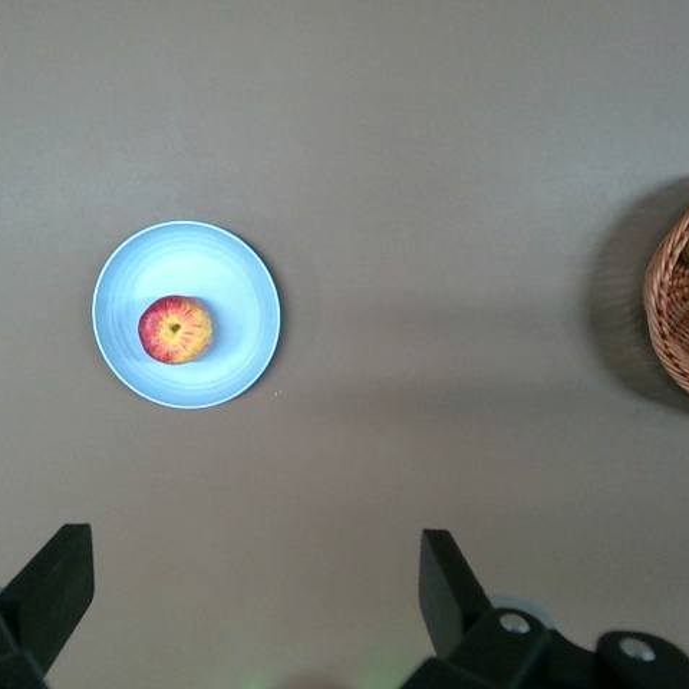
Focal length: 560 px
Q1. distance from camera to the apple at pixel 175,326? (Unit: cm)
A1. 55 centimeters.

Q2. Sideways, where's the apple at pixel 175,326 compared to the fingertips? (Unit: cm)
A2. Left: 11 centimeters.

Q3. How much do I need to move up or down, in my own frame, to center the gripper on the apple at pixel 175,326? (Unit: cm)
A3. Up: 5 centimeters.

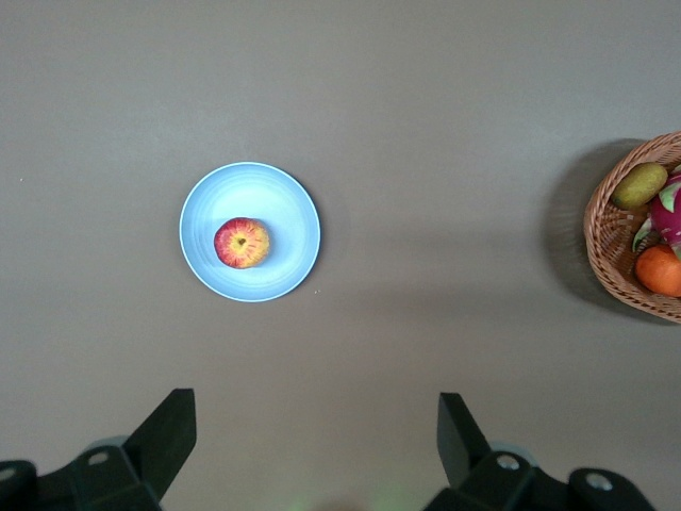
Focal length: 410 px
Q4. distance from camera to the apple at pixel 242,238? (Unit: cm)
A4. 55 centimeters.

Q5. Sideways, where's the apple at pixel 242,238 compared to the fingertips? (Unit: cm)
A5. Left: 13 centimeters.

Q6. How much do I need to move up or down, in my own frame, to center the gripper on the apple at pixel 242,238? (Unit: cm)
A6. Up: 6 centimeters.

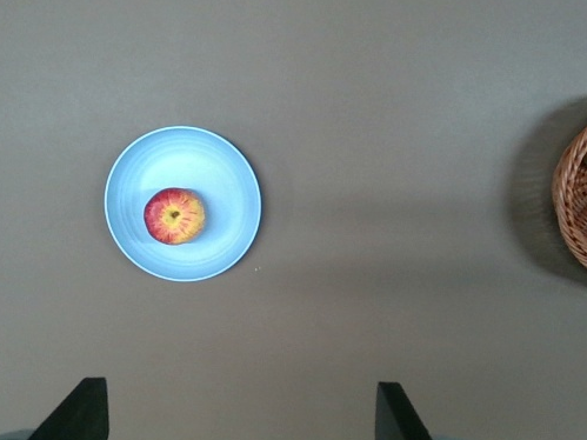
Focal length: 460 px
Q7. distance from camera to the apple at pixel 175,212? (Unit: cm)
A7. 55 centimeters.

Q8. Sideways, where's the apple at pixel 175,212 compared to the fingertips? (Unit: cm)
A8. Left: 11 centimeters.

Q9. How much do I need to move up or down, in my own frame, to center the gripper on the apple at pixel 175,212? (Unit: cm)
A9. Up: 6 centimeters.

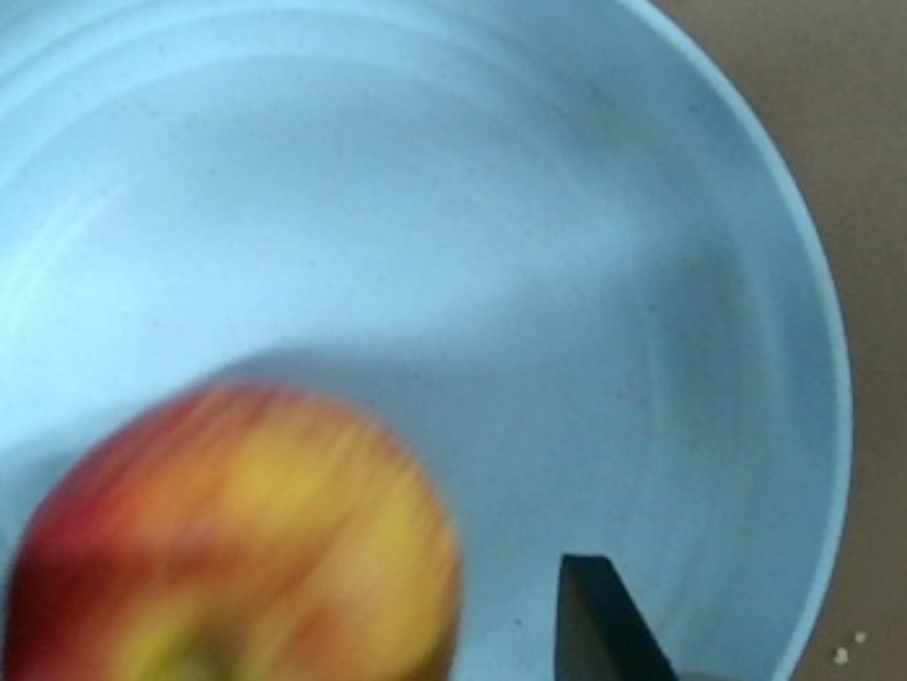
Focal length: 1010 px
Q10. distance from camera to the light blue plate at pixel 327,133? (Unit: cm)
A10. 19 centimeters.

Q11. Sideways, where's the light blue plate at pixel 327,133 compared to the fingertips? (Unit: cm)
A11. Right: 1 centimeter.

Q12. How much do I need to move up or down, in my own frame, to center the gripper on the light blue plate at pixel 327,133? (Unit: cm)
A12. Up: 8 centimeters.

